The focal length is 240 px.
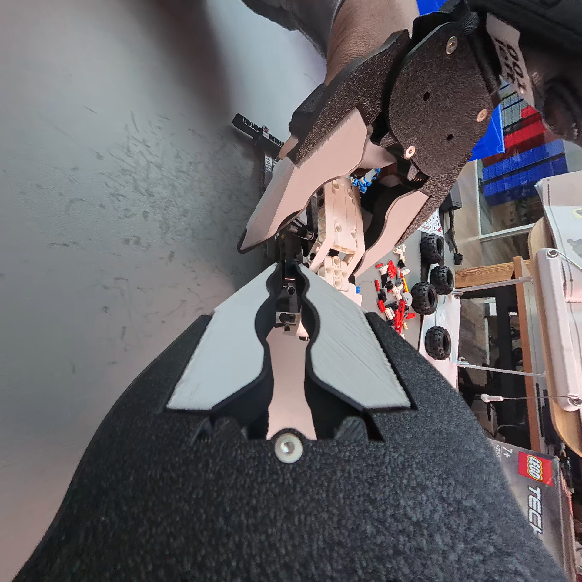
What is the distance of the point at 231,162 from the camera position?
0.21 meters

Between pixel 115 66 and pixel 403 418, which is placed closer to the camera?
pixel 403 418

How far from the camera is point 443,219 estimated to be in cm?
56.1

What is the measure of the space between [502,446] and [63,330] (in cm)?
50.5

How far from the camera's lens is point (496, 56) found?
0.388 feet

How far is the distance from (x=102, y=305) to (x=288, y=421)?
17.4 cm

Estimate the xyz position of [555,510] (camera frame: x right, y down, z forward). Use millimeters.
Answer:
(297, 247, 274)

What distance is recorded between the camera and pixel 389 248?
186mm

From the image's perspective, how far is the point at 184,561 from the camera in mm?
38

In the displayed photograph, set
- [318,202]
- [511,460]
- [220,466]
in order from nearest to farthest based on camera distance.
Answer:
[220,466] → [318,202] → [511,460]

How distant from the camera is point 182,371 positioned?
0.238 feet

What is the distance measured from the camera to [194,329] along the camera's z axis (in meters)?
0.09

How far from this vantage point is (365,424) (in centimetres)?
6.1

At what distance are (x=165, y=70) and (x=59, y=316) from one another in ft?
0.63

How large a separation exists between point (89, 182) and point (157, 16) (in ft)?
0.49

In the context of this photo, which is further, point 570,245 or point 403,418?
point 570,245

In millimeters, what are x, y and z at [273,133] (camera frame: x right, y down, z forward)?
(-18, -162, 252)
